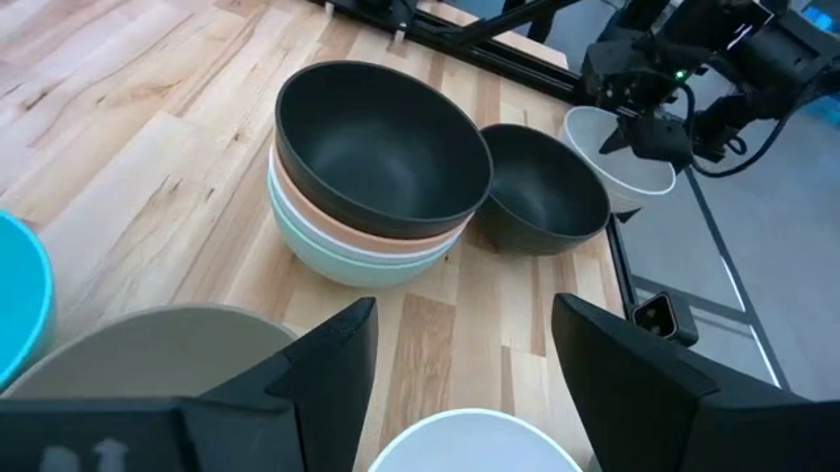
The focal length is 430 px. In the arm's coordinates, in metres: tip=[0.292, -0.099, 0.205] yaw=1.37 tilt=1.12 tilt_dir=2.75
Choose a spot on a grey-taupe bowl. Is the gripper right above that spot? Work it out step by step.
Grey-taupe bowl: at (145, 348)
Spot straight below the gripper: below the picture
Error right in the picture ~ -0.107 m
Error up in the picture ~ 0.046 m
Picture right, in the arm's axes = (cos(yaw), sin(yaw)) = (cos(1.37), sin(1.37)) = (0.199, 0.980)
Picture up, in the arm's axes = (-sin(yaw), cos(yaw)) = (-0.980, 0.199)
Move = error right * picture right + error up * picture up = -0.107 * (0.199, 0.980) + 0.046 * (-0.980, 0.199) = (-0.066, -0.096) m
Goal = tip + move = (0.292, -0.099) + (-0.066, -0.096) = (0.226, -0.195) m
Length of the move = sqrt((-0.066)**2 + (-0.096)**2) = 0.116 m
Lined up (within 0.02 m)? 0.116 >= 0.02, so no
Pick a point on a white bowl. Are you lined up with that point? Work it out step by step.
White bowl: at (473, 439)
Spot straight below the gripper: below the picture
Error right in the picture ~ 0.078 m
Error up in the picture ~ 0.021 m
Picture right, in the arm's axes = (cos(yaw), sin(yaw)) = (cos(1.37), sin(1.37)) = (0.199, 0.980)
Picture up, in the arm's axes = (-sin(yaw), cos(yaw)) = (-0.980, 0.199)
Move = error right * picture right + error up * picture up = 0.078 * (0.199, 0.980) + 0.021 * (-0.980, 0.199) = (-0.005, 0.081) m
Goal = tip + move = (0.292, -0.099) + (-0.005, 0.081) = (0.287, -0.018) m
Length of the move = sqrt((-0.005)**2 + 0.081**2) = 0.081 m
Lined up (within 0.02 m)? 0.081 >= 0.02, so no
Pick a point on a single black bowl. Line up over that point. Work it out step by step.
Single black bowl: at (538, 190)
Spot straight below the gripper: below the picture
Error right in the picture ~ 0.186 m
Error up in the picture ~ 0.299 m
Picture right, in the arm's axes = (cos(yaw), sin(yaw)) = (cos(1.37), sin(1.37)) = (0.199, 0.980)
Picture up, in the arm's axes = (-sin(yaw), cos(yaw)) = (-0.980, 0.199)
Move = error right * picture right + error up * picture up = 0.186 * (0.199, 0.980) + 0.299 * (-0.980, 0.199) = (-0.256, 0.242) m
Goal = tip + move = (0.292, -0.099) + (-0.256, 0.242) = (0.036, 0.143) m
Length of the move = sqrt((-0.256)**2 + 0.242**2) = 0.352 m
Lined up to begin with (within 0.02 m)? 0.352 >= 0.02, so no
